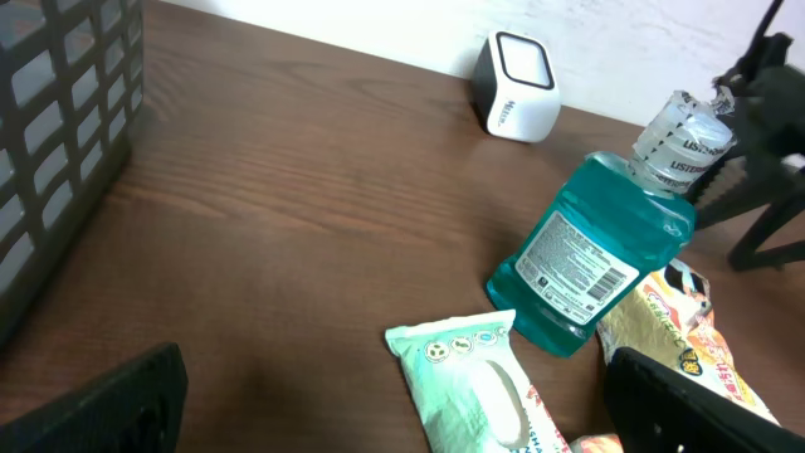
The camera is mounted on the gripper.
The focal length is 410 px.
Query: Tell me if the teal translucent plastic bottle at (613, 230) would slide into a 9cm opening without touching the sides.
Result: yes
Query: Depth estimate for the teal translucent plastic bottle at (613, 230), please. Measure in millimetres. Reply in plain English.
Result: The estimated depth of the teal translucent plastic bottle at (613, 230) from the camera is 221mm.
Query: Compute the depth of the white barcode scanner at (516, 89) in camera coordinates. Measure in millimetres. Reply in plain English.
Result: Relative to the camera, the white barcode scanner at (516, 89) sits at a depth of 457mm.
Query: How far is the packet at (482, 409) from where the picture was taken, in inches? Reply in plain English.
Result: Along the camera's viewing axis, the packet at (482, 409) is 8.1in out.
